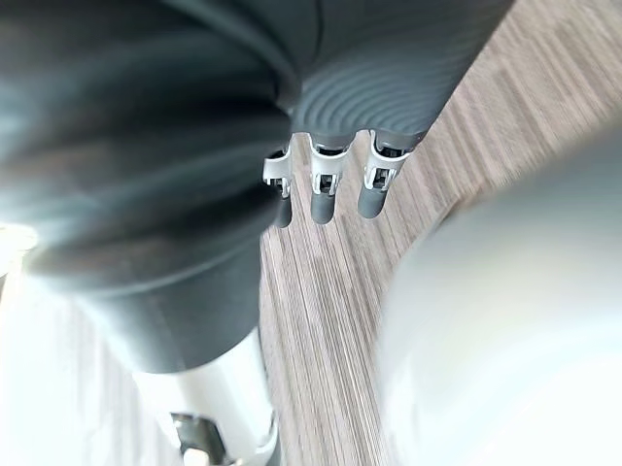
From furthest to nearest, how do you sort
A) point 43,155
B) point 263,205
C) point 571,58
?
1. point 571,58
2. point 263,205
3. point 43,155

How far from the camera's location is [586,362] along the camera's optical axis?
0.147 m

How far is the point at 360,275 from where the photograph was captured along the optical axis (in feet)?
1.946

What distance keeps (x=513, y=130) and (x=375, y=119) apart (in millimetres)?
578

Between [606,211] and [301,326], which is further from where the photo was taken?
[301,326]

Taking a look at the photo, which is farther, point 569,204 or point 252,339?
point 569,204

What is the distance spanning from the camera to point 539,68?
0.522 metres

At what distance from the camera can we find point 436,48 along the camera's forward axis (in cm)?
6.9

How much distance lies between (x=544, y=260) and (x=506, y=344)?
0.055 metres

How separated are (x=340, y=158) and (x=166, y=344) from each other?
116 mm

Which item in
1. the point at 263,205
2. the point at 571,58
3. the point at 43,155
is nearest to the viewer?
the point at 43,155

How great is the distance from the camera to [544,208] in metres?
0.196

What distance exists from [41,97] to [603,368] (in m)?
0.229

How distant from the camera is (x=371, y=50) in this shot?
0.214ft

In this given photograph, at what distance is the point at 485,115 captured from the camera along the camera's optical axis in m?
0.543

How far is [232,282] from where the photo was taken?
0.210 feet

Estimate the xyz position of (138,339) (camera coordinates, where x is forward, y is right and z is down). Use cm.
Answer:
(6.1, -3.5, 2.0)

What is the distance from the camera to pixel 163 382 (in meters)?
0.067

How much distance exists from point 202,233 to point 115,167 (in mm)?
17

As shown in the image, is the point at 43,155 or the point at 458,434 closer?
the point at 43,155

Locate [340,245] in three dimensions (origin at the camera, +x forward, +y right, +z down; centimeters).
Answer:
(62.1, 7.8, 0.1)

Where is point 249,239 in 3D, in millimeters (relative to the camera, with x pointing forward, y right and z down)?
(61, -11, -1)

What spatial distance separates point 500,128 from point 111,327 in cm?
65.4
